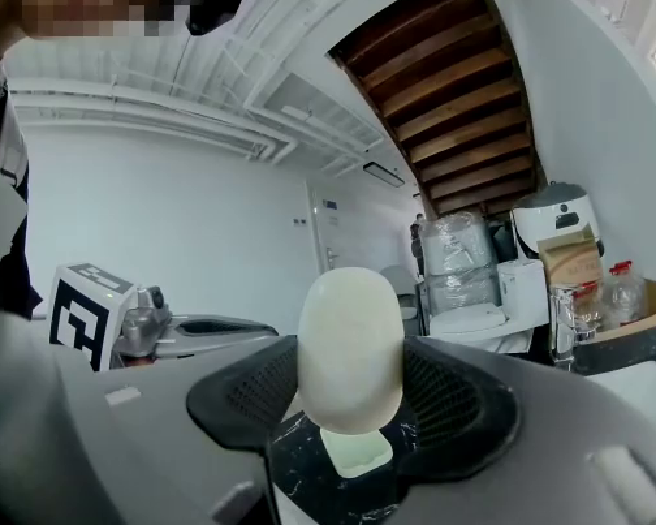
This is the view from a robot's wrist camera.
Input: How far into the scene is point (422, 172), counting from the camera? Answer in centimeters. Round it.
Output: Looks like 188cm.
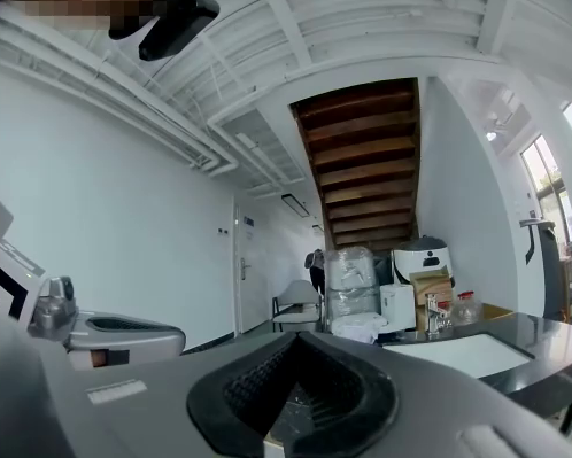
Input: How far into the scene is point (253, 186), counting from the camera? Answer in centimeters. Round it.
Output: Looks like 315cm.
